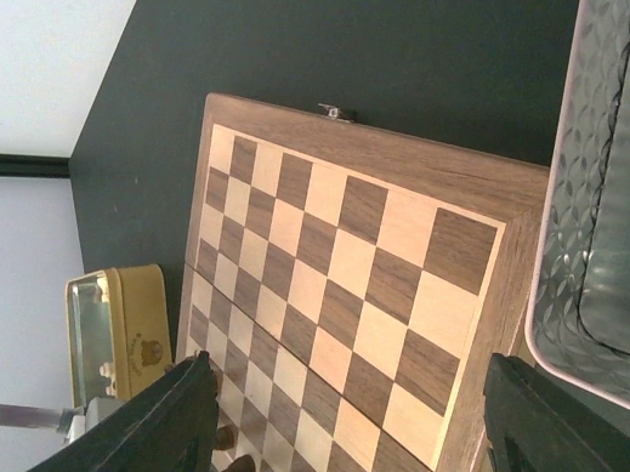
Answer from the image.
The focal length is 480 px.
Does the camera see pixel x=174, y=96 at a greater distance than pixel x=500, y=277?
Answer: Yes
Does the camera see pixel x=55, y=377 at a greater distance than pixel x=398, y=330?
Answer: Yes
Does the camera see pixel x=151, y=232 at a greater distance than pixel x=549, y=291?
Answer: Yes
